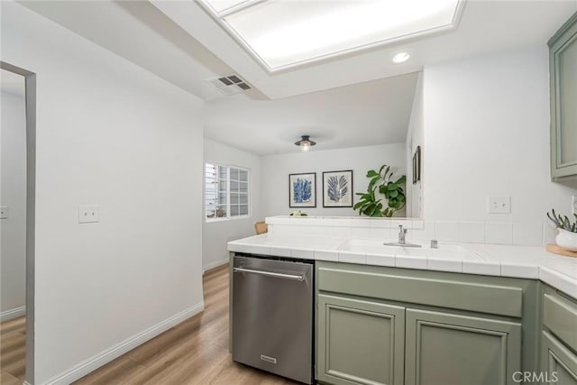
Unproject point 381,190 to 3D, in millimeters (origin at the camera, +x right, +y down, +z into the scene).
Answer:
(1750, -34, 4648)

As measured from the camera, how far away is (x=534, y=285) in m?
1.15

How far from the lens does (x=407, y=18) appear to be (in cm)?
152

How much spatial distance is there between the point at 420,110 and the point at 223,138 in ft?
10.9

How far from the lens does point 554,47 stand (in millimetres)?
1535

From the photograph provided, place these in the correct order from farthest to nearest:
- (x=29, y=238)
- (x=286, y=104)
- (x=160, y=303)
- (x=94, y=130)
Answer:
(x=286, y=104)
(x=160, y=303)
(x=94, y=130)
(x=29, y=238)

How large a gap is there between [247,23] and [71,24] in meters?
1.13

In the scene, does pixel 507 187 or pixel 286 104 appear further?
pixel 286 104

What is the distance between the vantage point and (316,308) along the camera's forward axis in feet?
5.03

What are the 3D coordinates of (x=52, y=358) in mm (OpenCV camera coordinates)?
(-1477, 1039, 1553)

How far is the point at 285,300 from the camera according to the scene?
161cm

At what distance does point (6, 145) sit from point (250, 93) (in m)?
2.55

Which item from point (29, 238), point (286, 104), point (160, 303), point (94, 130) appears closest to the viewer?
point (29, 238)

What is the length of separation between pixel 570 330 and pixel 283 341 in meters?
1.37

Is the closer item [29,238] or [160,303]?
[29,238]

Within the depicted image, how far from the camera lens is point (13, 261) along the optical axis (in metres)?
2.56

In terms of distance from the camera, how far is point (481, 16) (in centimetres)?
137

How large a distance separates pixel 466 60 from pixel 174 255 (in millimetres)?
2921

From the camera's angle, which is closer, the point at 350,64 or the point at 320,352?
the point at 320,352

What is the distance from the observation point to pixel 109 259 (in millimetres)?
1881

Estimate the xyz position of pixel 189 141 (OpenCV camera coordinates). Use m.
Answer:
(-1.04, -0.54, 2.61)

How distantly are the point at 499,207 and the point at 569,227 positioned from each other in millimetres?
342

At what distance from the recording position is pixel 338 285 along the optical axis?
4.84 feet
